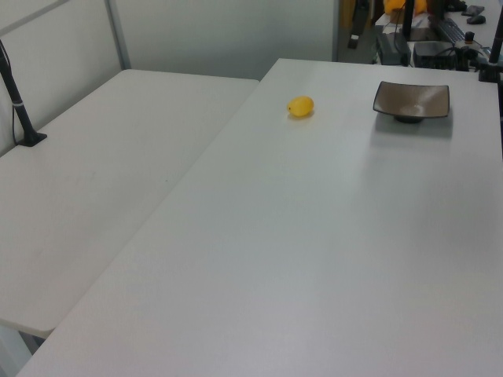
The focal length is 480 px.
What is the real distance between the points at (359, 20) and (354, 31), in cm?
2.7
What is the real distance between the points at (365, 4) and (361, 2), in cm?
1.0
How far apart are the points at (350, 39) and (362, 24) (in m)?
0.06
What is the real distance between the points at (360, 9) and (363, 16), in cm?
1.7
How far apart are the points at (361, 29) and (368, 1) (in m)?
0.06
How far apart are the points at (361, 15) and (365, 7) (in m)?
0.03
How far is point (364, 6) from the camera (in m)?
1.11
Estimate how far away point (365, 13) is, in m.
1.09
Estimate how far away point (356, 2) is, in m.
1.15
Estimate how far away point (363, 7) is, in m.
1.11
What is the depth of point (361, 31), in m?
1.11
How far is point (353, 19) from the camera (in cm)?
113.3
